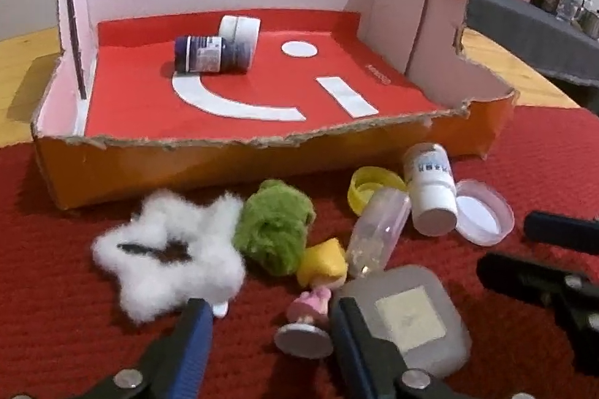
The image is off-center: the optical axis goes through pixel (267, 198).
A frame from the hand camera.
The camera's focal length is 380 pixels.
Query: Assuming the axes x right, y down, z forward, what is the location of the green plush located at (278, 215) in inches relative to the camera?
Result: (0.1, 0.1, 5.5)
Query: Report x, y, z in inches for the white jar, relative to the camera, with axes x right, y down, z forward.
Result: (3.1, -0.7, 6.9)
